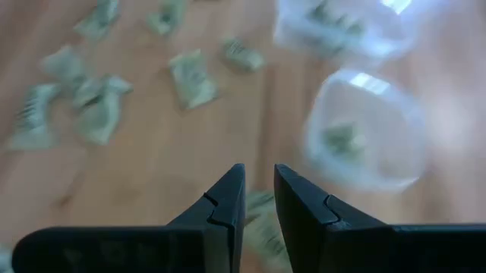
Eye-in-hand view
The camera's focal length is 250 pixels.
[request] Now find how far the pale-green packet @ (93, 26) is from the green packet @ (196, 88). (in meters) Return JSON.
[reply] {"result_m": 0.116}
[request] Give me the width of the green packet @ (196, 88), please. (in meters) Return JSON.
[reply] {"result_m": 0.030}
[request] What depth would a depth sensor at the camera report for the green packet @ (196, 88) in meters? Return JSON.
[reply] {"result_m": 0.226}
